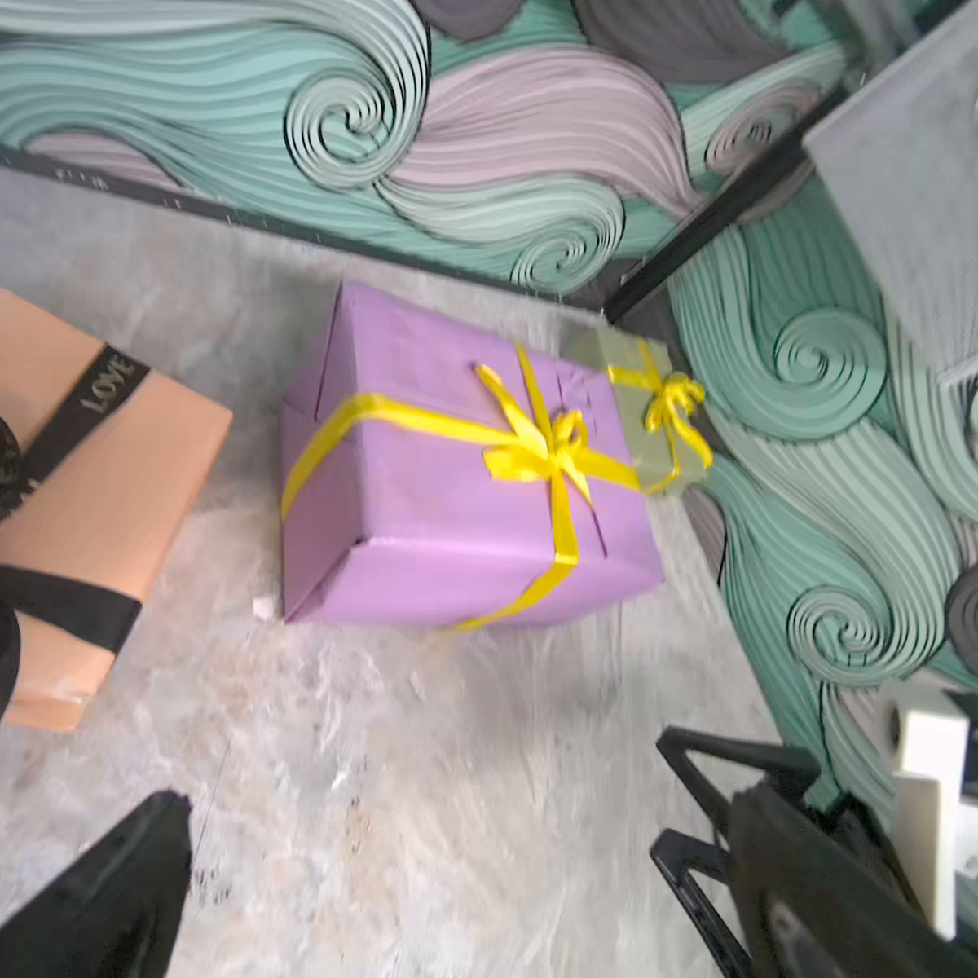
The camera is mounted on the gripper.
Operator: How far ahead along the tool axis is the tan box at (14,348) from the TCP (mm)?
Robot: 218 millimeters.
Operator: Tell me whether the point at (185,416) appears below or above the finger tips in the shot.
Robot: Above.
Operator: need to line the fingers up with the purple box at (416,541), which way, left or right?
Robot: Left.
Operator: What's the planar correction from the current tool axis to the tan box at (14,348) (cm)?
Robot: 22.4 centimeters left and 2.7 centimeters up.
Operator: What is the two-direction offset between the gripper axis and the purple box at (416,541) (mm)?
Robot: 21 millimeters left and 59 millimeters down.
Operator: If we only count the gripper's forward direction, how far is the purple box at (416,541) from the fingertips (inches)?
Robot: 7.2 inches.
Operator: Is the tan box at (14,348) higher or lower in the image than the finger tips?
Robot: Higher.
